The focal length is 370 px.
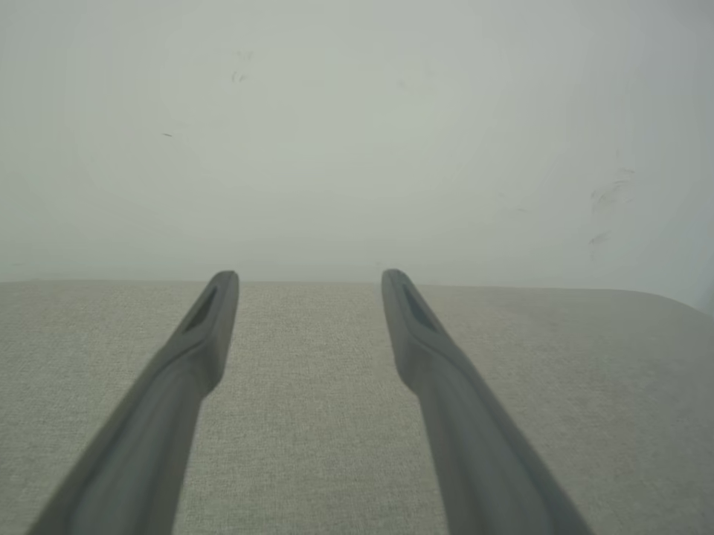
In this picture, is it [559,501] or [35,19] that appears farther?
[35,19]

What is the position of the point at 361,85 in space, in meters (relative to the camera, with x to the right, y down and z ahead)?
(0.006, -0.290, 0.573)

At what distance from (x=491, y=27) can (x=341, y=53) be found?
0.247 meters

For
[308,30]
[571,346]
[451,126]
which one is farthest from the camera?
[451,126]

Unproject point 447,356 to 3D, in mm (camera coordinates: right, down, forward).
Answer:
(18, 18, 76)

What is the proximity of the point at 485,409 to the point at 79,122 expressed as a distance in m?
0.662

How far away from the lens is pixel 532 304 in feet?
1.671

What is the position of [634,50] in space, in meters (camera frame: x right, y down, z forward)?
(0.493, -0.386, 0.654)

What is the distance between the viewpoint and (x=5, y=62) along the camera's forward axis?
0.443 meters

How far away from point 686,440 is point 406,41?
1.927 ft

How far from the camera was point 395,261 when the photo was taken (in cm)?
72.3

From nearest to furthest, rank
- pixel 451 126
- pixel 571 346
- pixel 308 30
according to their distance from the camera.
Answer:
pixel 571 346 → pixel 308 30 → pixel 451 126

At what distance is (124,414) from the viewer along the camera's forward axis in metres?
0.060

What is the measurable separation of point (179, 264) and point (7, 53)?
1.286ft

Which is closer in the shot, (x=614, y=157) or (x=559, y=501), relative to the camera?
(x=559, y=501)

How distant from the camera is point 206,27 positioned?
488 millimetres

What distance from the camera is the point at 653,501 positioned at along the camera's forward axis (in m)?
0.260

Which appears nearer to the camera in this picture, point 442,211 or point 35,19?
point 35,19

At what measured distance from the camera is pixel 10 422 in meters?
0.231

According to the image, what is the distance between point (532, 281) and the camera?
82.8 cm

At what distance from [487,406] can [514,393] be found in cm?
30.5

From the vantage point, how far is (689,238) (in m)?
0.884

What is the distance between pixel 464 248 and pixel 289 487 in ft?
1.988
